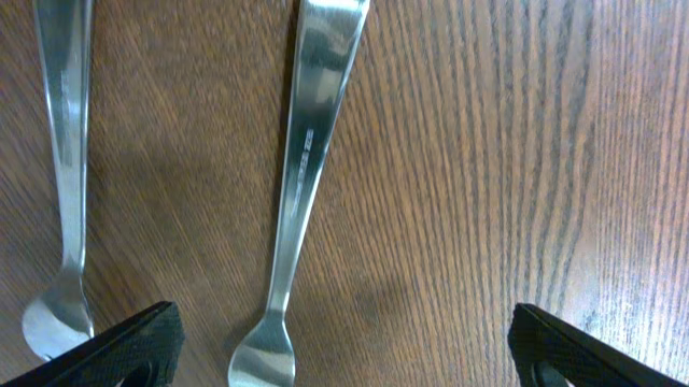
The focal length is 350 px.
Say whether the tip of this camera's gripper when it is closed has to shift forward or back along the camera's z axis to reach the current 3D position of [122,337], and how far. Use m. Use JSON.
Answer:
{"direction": "back", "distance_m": 0.023}

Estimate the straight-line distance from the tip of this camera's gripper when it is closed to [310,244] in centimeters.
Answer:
4.2

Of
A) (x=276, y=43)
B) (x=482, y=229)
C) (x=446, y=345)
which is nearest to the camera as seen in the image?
(x=276, y=43)

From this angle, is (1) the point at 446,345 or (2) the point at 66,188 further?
(1) the point at 446,345

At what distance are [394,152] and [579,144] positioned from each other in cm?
6.1

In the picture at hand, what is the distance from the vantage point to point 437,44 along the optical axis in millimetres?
105

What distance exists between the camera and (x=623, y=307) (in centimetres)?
13.8

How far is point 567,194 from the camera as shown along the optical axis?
0.12 meters

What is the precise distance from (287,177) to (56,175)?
82 mm

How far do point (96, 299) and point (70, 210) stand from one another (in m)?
0.05

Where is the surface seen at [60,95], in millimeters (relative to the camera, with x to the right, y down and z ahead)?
(-90, -31, 111)

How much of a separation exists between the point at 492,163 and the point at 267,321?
4.02 inches

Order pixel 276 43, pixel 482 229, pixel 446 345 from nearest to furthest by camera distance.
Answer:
1. pixel 276 43
2. pixel 482 229
3. pixel 446 345

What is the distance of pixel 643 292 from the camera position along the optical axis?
0.443 feet

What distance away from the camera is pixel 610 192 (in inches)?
4.72

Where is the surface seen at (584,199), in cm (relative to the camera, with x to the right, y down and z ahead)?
(8.5, 0.3, 12.1)

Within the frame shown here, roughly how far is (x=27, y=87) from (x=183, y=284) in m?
0.09

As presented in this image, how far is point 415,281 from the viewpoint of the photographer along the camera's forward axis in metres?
0.14

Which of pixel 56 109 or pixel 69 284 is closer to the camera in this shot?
pixel 56 109

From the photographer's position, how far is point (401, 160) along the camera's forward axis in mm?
119

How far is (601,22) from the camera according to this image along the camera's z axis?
0.10 metres

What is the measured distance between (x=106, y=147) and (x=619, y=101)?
17.1 cm

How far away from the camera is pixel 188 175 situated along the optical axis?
124mm

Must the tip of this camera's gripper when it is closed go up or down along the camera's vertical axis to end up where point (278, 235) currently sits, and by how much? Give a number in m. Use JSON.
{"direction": "up", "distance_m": 0.019}

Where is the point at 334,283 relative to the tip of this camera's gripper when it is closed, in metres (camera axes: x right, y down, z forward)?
(-0.003, 0.001, 0.044)

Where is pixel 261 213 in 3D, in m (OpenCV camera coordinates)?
(-0.030, 0.008, 0.128)

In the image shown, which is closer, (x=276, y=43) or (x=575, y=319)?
(x=276, y=43)
